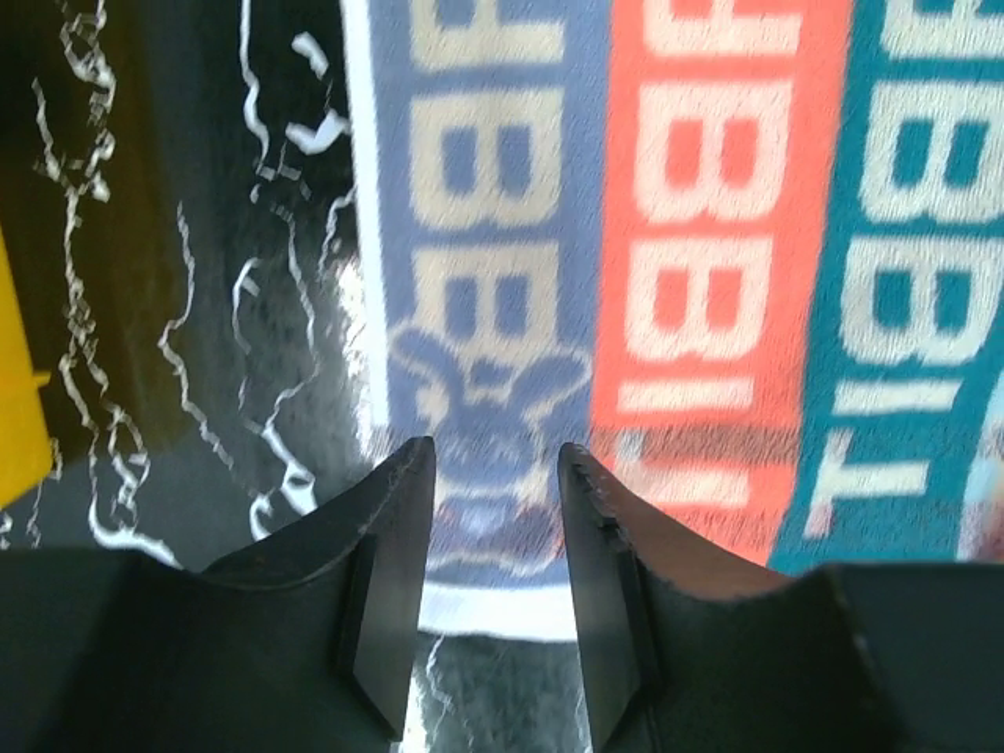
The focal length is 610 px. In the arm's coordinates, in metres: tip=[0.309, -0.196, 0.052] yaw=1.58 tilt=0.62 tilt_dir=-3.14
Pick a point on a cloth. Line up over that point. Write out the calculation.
Cloth: at (684, 236)
Where the gripper would land: (497, 412)
Offset right in the image ≈ 0.052 m
Offset up in the image ≈ 0.055 m
Image right, in the arm's axes = (cos(yaw), sin(yaw)) = (cos(1.58), sin(1.58)) = (-0.009, 1.000)
Image up, in the arm's axes = (-sin(yaw), cos(yaw)) = (-1.000, -0.009)
Move = offset right × image right + offset up × image up = 0.052 × (-0.009, 1.000) + 0.055 × (-1.000, -0.009) = (-0.055, 0.052) m
New position = tip + move = (0.309, -0.196) + (-0.055, 0.052) = (0.254, -0.144) m
Length of the move = √((-0.055)² + 0.052²) = 0.076 m
Lined up to begin with (within 0.02 m)? 0.076 ≥ 0.02, so no
